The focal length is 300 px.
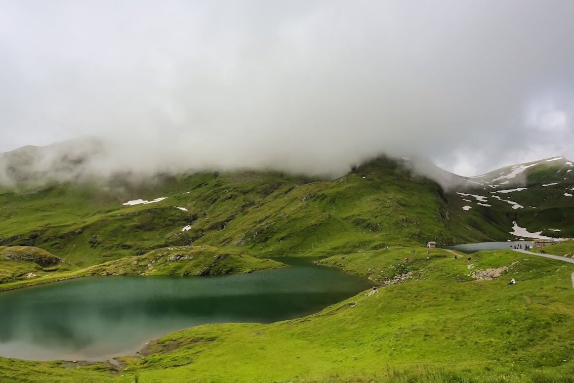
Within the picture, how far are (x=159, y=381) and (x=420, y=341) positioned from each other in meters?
26.4

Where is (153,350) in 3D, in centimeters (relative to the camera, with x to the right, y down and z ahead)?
(-2314, 2766, 5542)

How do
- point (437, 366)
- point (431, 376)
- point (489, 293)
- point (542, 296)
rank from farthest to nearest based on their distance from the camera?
point (489, 293)
point (542, 296)
point (437, 366)
point (431, 376)

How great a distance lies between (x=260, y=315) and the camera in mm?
75495

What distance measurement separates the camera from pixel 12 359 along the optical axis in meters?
33.5

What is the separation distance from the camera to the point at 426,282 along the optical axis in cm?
4945

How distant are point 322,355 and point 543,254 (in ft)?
166

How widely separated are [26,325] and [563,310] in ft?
361

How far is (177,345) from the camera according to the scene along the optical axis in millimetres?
54321

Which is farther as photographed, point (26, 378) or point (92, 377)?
point (92, 377)

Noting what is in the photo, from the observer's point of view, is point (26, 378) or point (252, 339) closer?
point (26, 378)

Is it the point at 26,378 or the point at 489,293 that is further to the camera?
the point at 489,293

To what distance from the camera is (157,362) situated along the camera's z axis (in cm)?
4620

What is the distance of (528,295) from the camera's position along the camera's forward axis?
3356cm

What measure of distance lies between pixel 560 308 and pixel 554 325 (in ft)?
19.0

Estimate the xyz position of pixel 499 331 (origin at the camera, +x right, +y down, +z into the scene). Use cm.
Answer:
(1776, 1159, 2483)

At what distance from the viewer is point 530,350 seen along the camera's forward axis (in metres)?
20.5

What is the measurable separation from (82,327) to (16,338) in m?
11.8

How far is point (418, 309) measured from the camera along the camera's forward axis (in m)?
40.6

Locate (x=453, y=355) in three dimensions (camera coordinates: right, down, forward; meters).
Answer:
(13.27, 12.99, 23.92)

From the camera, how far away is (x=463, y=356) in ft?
75.6

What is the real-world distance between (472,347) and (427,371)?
13176 mm

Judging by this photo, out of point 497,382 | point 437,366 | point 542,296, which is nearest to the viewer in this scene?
point 497,382
